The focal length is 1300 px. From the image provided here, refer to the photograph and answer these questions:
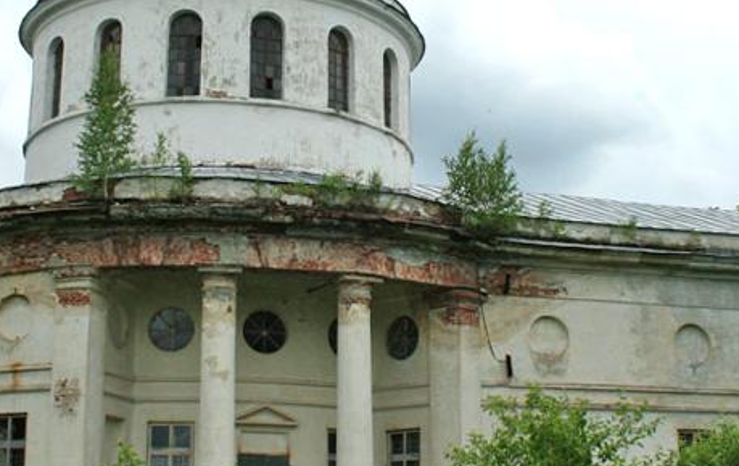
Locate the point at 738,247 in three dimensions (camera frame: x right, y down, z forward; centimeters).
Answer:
(677, 26, 2372)

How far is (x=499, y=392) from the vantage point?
21.7 meters

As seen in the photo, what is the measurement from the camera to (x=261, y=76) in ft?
76.5

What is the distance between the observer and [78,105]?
77.3 ft

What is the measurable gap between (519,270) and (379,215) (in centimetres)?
335

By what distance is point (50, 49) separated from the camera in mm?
24645

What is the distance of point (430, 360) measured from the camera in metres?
21.3

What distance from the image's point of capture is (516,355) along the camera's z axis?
21844 mm

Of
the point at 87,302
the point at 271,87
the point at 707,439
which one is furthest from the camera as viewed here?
the point at 271,87

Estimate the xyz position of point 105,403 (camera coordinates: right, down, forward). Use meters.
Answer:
(-4.05, 2.61, 20.11)

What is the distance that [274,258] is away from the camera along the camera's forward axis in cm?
1954

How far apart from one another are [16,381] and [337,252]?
5.19m

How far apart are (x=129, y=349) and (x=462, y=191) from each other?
238 inches

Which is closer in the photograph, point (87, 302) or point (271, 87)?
point (87, 302)

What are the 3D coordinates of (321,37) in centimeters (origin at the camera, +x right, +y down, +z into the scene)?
(-88, -356, 2365)

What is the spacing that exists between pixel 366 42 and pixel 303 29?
1418 millimetres

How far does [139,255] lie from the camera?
1937 cm

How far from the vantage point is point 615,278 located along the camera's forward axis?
22793 mm

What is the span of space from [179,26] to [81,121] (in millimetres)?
2445

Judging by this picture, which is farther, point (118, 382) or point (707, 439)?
point (118, 382)

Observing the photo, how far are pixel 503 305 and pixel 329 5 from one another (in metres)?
6.48

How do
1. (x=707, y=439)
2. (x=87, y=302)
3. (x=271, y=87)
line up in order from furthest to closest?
(x=271, y=87)
(x=87, y=302)
(x=707, y=439)
